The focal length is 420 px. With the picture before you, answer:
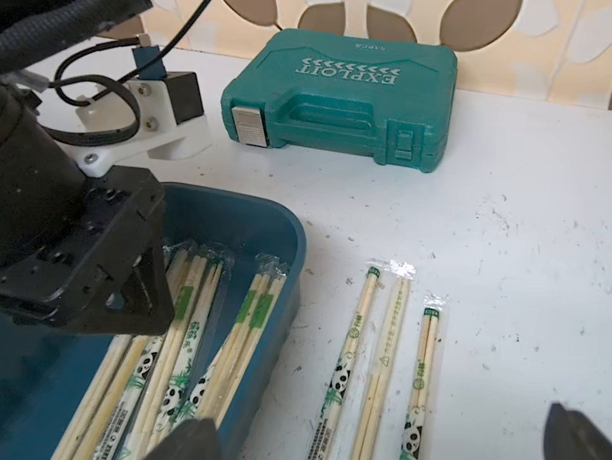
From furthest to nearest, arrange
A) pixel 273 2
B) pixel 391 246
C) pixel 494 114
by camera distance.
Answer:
pixel 273 2, pixel 494 114, pixel 391 246

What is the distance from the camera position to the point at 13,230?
0.635ft

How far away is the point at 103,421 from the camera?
29.3 cm

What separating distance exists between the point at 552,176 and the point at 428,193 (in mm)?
140

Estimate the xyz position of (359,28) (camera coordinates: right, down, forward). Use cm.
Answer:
(7.9, -27.1, 59.4)

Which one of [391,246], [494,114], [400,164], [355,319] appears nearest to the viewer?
[355,319]

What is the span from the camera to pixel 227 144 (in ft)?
1.657

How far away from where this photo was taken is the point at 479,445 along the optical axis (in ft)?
0.851

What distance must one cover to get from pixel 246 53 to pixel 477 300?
0.529 meters

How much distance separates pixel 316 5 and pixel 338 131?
0.247 meters

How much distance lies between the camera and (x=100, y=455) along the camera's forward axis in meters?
0.280

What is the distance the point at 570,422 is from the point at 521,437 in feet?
0.696

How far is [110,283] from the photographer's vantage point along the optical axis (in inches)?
8.19

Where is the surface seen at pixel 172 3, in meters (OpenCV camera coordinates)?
(-0.199, -0.325, 0.672)

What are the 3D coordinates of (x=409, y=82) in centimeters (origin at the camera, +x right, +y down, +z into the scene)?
(12.1, -15.9, 47.0)

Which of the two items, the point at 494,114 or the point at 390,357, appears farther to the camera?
the point at 494,114

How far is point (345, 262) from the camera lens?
1.213ft

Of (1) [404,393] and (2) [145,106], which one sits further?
(1) [404,393]

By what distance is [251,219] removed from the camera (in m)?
0.343

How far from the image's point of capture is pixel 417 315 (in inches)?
12.90

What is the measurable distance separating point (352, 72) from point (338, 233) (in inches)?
8.06

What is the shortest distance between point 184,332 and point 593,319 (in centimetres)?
31.1

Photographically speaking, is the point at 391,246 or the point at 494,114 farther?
the point at 494,114
